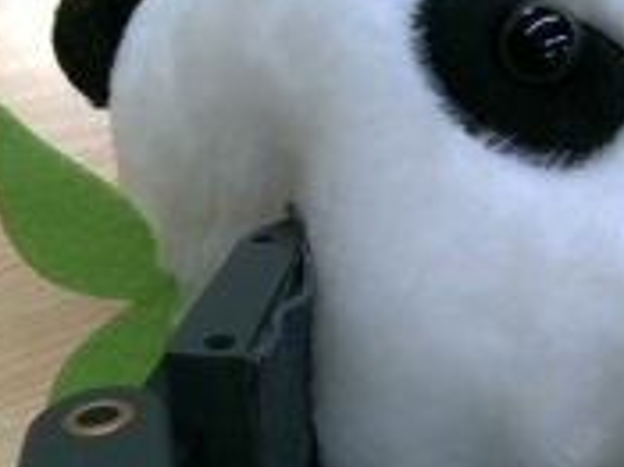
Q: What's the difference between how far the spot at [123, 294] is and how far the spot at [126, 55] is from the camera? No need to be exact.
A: 3 centimetres
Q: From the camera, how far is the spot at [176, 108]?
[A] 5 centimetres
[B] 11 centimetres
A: [B]
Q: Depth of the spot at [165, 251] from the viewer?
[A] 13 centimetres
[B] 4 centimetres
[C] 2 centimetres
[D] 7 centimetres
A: [A]
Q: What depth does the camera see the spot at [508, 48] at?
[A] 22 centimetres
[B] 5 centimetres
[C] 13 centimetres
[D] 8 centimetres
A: [D]
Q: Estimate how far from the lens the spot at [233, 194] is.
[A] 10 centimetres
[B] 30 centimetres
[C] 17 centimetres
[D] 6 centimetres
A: [A]
